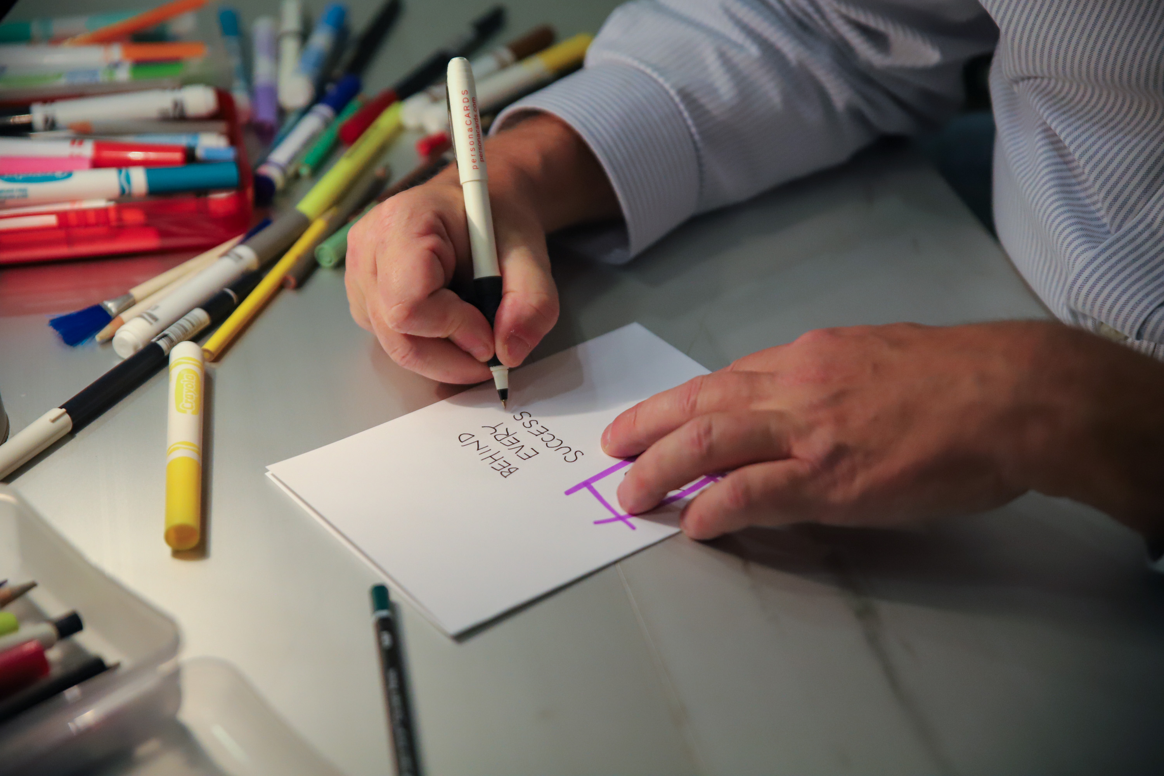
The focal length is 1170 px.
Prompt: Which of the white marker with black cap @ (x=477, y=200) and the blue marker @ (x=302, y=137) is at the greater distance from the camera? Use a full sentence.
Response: In this photo, of the white marker with black cap @ (x=477, y=200) and the blue marker @ (x=302, y=137), the more distant one is the blue marker.

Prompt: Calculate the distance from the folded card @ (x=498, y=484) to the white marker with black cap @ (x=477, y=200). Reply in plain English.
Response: Straight-line distance, the folded card @ (x=498, y=484) to the white marker with black cap @ (x=477, y=200): 12.2 cm.

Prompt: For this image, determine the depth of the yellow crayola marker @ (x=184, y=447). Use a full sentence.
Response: Looking through the camera, the yellow crayola marker @ (x=184, y=447) is about 44.4 cm away.

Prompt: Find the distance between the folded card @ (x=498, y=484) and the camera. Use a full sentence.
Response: The camera is separated from the folded card @ (x=498, y=484) by 43.8 cm.

